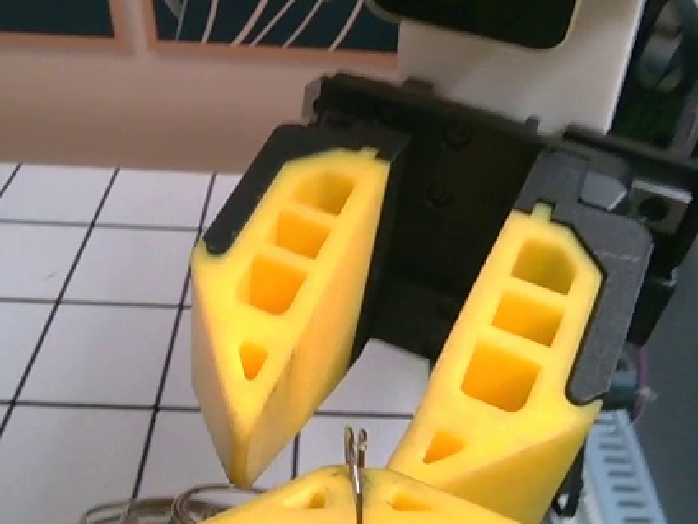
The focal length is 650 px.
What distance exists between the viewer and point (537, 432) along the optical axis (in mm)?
97

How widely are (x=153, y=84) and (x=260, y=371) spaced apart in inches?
25.34

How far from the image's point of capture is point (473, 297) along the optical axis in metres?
0.111

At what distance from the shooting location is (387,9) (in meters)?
0.134

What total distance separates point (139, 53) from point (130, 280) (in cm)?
25.6

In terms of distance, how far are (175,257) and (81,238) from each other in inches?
3.58

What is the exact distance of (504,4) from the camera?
12.2 centimetres

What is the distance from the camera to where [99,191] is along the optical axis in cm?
63.9

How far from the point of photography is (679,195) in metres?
0.139

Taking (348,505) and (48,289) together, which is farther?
(48,289)

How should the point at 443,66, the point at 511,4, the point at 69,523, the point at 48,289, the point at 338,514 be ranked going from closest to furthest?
the point at 338,514 < the point at 511,4 < the point at 443,66 < the point at 69,523 < the point at 48,289

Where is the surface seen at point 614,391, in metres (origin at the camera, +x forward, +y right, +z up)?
(0.487, 0.199, -0.097)

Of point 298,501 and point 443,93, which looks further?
point 443,93

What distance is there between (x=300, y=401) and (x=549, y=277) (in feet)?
0.169

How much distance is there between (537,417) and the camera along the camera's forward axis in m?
0.098

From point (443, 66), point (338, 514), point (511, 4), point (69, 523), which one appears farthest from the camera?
point (69, 523)

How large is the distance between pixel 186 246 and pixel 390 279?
0.451 m

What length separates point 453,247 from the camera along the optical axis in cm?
15.6

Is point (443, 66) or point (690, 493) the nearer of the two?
point (443, 66)

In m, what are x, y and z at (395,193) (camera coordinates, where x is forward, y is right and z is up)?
(0.149, 0.011, 0.016)

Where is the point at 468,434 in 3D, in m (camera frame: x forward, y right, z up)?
(0.096, 0.018, -0.025)

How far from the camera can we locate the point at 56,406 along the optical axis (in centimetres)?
45.3

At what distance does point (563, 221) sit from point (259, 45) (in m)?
0.591
